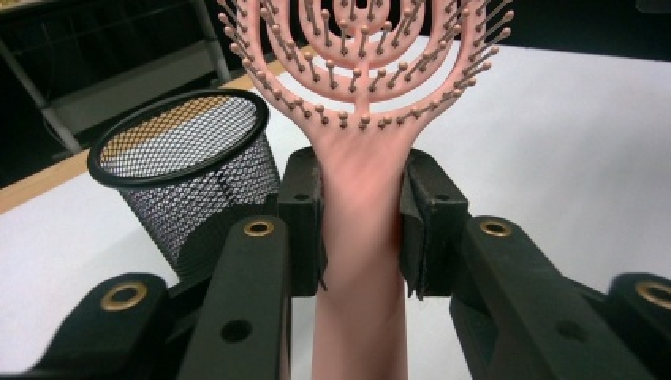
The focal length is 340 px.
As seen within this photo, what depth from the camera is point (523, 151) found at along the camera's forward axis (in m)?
0.282

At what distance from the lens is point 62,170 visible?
15.21 inches

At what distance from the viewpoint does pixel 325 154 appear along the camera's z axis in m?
0.095

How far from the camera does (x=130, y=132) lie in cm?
18.9

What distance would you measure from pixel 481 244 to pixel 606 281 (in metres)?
0.176

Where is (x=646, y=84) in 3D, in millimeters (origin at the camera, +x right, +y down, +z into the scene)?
(305, -103, 334)

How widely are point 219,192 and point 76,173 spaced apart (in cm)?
32.0

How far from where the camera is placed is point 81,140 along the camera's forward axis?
4.851ft

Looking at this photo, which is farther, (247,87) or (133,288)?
(247,87)

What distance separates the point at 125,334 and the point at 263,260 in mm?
24

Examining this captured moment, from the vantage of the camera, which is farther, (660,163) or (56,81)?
(56,81)

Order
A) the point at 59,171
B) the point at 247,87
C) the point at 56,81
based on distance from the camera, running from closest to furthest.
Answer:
the point at 59,171, the point at 247,87, the point at 56,81

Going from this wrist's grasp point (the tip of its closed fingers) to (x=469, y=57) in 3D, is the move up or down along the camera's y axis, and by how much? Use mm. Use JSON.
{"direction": "up", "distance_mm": 36}

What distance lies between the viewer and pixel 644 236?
206 millimetres

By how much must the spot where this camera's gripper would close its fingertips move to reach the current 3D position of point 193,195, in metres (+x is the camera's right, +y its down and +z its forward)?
(-0.073, 0.001, 0.043)

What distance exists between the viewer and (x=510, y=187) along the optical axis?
253 millimetres

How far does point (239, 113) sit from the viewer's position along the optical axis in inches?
7.83

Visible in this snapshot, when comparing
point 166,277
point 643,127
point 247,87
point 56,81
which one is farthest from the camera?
point 56,81

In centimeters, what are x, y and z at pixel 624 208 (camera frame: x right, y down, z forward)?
(19.0, 1.2, 22.4)

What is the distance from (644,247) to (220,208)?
0.241 metres

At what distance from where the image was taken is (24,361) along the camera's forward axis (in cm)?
19.6

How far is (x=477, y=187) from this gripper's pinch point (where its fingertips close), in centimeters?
17.5

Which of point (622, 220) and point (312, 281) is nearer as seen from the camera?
point (312, 281)

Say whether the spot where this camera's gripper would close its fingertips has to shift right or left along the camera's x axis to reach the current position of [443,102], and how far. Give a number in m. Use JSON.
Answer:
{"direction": "right", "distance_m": 0.019}

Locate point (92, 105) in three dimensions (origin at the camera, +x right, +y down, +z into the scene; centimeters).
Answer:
(-104.6, -36.5, 146.7)

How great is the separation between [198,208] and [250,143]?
0.039 metres

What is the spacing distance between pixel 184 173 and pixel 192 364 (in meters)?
0.113
